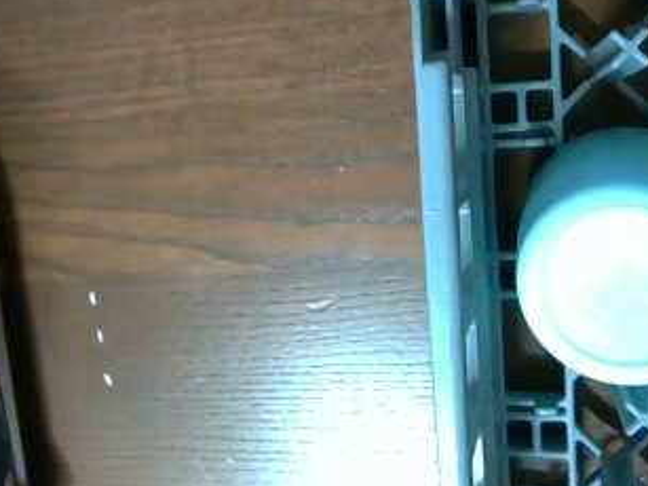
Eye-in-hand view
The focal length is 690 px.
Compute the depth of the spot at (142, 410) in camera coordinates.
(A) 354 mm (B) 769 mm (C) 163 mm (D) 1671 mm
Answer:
(A) 354 mm
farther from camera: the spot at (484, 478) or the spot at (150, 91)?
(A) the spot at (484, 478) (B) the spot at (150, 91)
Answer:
(B) the spot at (150, 91)
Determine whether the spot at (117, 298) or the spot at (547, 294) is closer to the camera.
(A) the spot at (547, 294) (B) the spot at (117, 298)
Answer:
(A) the spot at (547, 294)
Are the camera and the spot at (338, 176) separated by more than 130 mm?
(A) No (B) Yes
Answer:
(B) Yes
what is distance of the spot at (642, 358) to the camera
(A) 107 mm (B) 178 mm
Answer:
(B) 178 mm
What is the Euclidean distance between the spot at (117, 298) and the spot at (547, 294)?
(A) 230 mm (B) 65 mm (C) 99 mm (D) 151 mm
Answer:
(A) 230 mm
